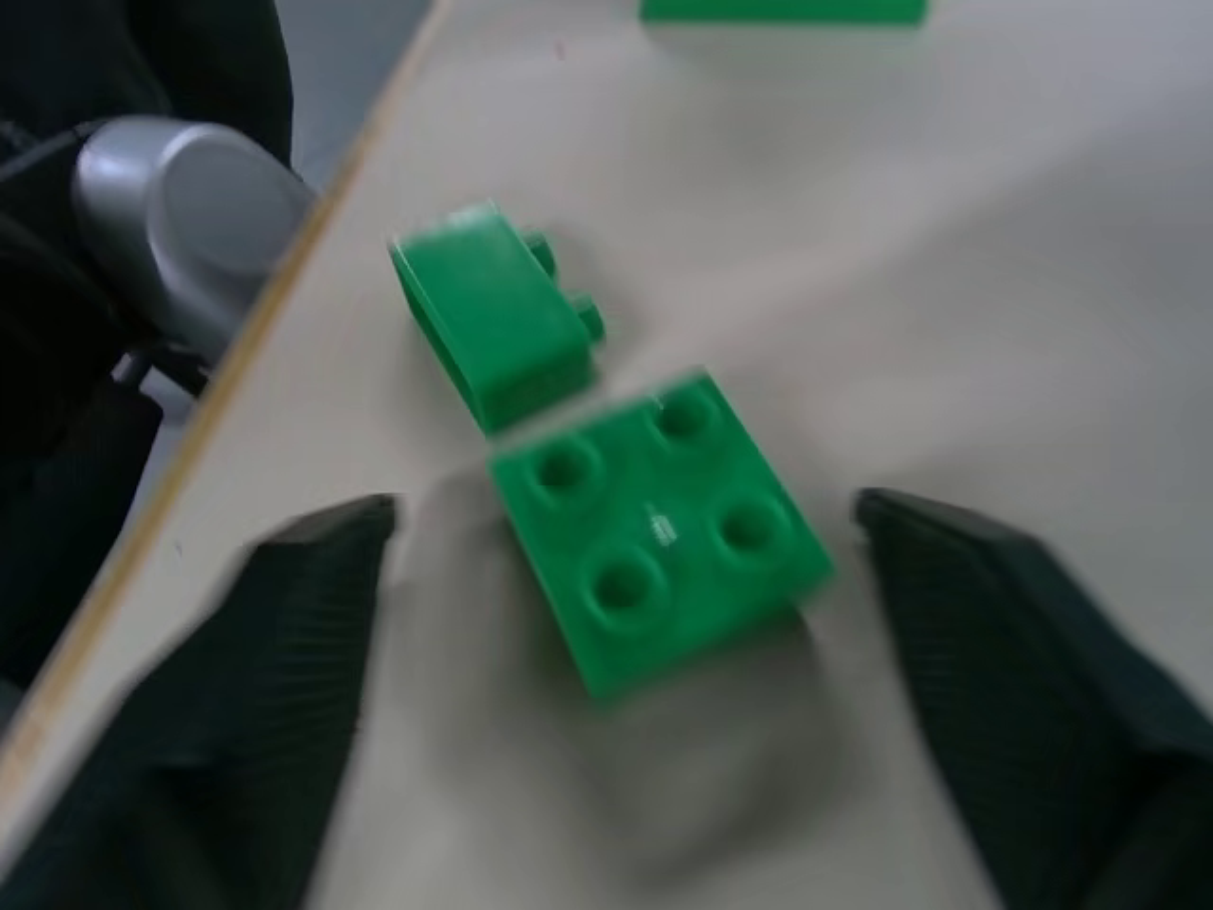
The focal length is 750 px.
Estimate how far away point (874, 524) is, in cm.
9.1
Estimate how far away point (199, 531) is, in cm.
11.4
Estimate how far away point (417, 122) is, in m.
0.160
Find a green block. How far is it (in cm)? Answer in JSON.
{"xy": [664, 535], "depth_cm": 9.1}
